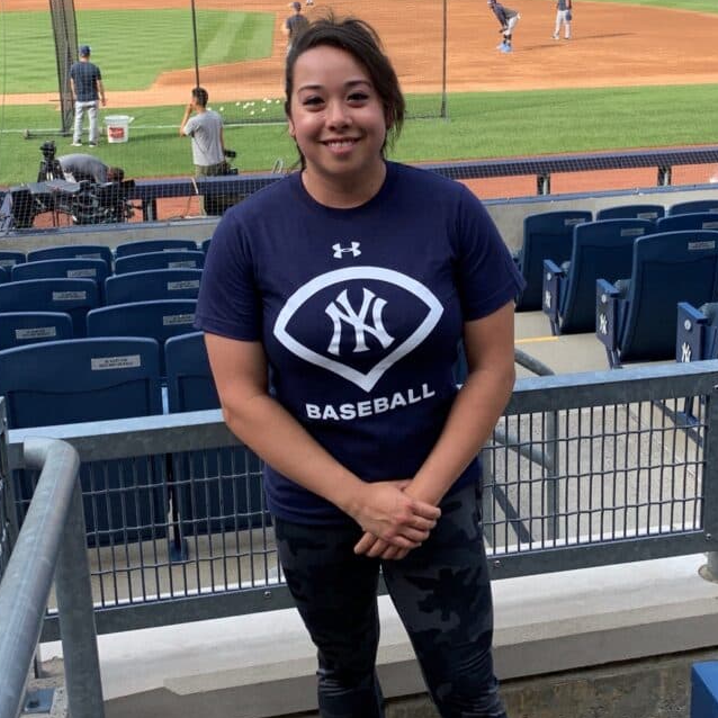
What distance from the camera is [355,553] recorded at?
2.63 meters

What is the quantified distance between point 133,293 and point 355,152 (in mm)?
5299

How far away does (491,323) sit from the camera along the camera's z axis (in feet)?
8.52

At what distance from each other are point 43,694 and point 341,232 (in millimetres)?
1226

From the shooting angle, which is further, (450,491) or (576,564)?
(576,564)

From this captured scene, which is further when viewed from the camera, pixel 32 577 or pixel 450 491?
pixel 450 491

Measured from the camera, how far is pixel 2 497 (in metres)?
2.56

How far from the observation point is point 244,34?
31.6 metres

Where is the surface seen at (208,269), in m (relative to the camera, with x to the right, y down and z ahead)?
(-0.32, -0.19, 2.57)

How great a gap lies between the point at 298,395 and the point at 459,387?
0.39m

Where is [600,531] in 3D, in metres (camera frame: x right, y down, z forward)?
(0.73, 0.52, 3.62)

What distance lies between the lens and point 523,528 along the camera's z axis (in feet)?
11.7

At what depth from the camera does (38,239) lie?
12.1 meters

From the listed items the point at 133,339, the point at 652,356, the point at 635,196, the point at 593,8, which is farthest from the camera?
the point at 593,8

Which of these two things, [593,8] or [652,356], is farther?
[593,8]

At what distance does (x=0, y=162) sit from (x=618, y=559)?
16202 mm

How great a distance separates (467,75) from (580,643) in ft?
76.7

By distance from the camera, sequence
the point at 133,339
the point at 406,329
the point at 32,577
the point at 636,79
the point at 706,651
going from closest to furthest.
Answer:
1. the point at 32,577
2. the point at 406,329
3. the point at 706,651
4. the point at 133,339
5. the point at 636,79

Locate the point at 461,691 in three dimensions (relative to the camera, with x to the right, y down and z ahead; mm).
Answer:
(230, 745, 2663)

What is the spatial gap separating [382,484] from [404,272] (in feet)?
1.45

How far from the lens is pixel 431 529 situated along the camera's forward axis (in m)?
2.57

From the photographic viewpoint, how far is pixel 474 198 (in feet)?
8.71

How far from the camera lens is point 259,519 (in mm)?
3863
